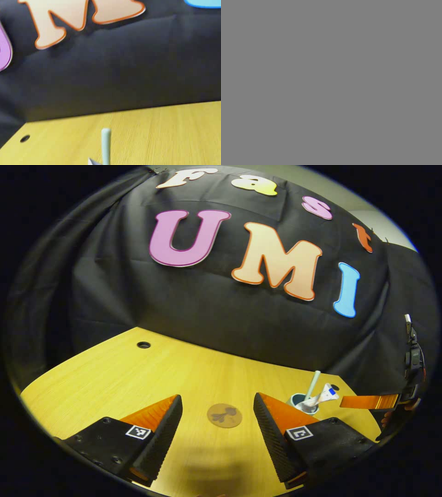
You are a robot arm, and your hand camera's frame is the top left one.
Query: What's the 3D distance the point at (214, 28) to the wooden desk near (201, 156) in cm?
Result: 40.2
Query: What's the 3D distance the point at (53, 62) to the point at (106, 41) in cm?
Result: 21.2
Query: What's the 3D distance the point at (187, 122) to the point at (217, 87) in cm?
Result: 19.2
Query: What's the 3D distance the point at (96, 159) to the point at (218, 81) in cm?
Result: 44.0
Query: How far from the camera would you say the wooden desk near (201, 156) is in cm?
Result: 24.5
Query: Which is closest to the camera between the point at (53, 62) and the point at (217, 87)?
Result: point at (217, 87)
